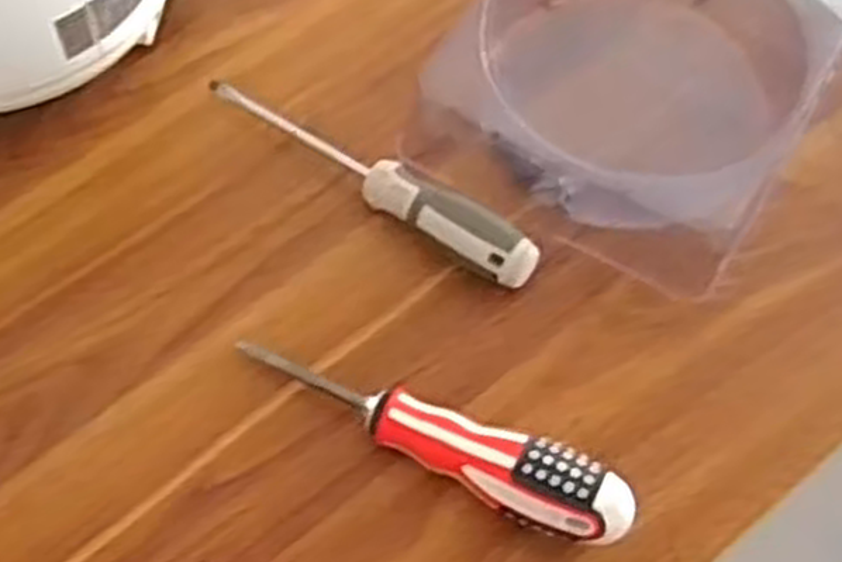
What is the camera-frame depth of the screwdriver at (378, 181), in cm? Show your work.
Opposite edges: (219, 82), (535, 273)
True size across the line of sight ≈ 17.5 cm
Apparent size = √((535 - 219)² + (273 - 82)²) = 369 px
Focal length ≈ 1100 px
Distance from the camera = focal length × true size / apparent size = 1100 × 17.5 / 369 = 52.2 cm
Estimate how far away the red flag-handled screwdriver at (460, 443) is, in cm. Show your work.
Opposite edges: (237, 348), (637, 517)
True size across the line of sight ≈ 18.6 cm
Apparent size = √((637 - 237)² + (517 - 348)²) = 434 px
Distance from the camera = focal length × true size / apparent size = 1100 × 18.6 / 434 = 47.1 cm
